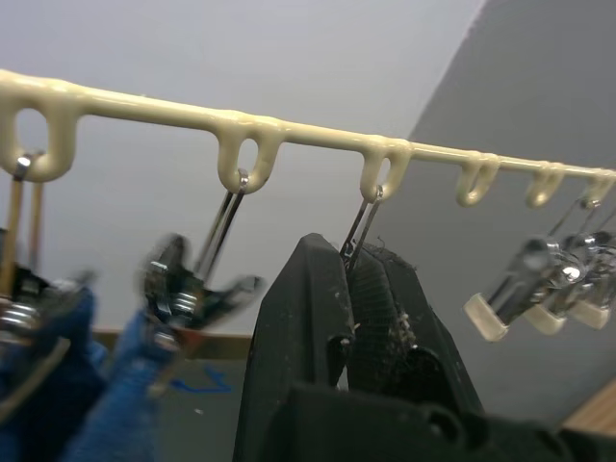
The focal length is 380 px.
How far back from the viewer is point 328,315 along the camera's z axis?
0.065 m

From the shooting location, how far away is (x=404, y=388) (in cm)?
6.5

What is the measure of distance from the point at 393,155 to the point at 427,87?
89.5 centimetres

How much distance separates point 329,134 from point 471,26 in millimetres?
911

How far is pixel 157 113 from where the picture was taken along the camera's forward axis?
0.091 m

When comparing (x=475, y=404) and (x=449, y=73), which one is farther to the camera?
(x=449, y=73)

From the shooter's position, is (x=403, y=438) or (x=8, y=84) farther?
(x=8, y=84)

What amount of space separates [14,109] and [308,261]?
7.4 centimetres

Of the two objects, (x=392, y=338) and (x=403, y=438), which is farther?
(x=392, y=338)

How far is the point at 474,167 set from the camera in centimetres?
13.3

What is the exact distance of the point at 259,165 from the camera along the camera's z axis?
0.345 feet

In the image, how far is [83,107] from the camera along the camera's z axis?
0.282 feet

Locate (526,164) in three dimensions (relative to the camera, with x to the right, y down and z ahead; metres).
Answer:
(0.088, -0.028, 0.154)

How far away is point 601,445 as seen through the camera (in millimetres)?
51

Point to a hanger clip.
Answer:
(358, 227)

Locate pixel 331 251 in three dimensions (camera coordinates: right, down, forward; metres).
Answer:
(0.005, 0.004, 0.081)

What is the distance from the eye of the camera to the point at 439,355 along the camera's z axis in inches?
2.48
